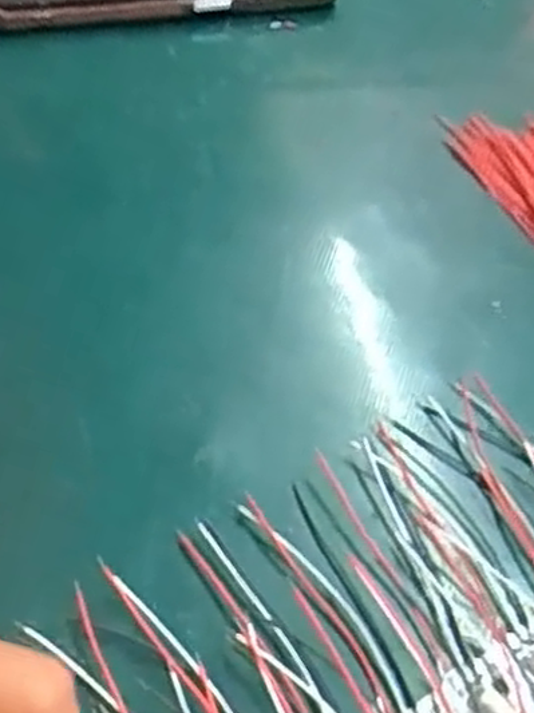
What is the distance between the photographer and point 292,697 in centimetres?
26.3

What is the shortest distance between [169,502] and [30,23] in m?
0.246

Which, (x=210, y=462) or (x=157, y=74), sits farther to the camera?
(x=157, y=74)

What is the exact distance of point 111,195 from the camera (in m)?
0.393

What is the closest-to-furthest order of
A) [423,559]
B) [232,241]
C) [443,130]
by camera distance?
[423,559] → [232,241] → [443,130]

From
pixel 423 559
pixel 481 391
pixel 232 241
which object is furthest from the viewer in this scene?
pixel 232 241

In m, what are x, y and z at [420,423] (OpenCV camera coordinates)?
(0.052, 0.023, 0.330)

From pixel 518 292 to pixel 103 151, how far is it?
0.578 ft

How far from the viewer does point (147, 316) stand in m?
0.348

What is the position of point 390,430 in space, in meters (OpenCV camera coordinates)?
(0.041, 0.025, 0.327)

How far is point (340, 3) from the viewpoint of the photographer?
50.3 cm

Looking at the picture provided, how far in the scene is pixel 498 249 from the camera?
393 mm

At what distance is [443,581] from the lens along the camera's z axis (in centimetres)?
29.5

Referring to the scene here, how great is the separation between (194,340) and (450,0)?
0.849 ft

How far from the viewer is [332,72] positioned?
45.5cm

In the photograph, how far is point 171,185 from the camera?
1.312 feet

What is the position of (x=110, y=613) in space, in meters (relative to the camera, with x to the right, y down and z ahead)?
(-0.044, 0.073, 0.268)

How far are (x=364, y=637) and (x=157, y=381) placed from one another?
0.111 metres

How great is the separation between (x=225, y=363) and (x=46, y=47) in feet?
0.631

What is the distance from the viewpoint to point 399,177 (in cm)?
41.1

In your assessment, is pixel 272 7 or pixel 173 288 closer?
pixel 173 288

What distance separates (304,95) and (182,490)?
8.25 inches
